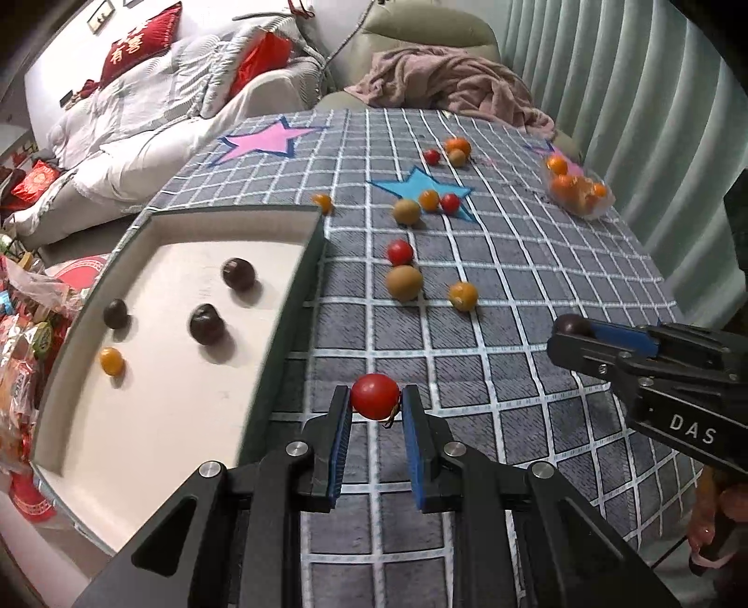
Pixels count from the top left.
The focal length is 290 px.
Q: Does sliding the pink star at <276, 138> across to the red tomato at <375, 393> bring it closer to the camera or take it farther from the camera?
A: Closer.
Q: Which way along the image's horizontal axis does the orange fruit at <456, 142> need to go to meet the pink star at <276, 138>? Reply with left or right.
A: Left.
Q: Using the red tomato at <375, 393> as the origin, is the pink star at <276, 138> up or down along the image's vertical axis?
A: Up.
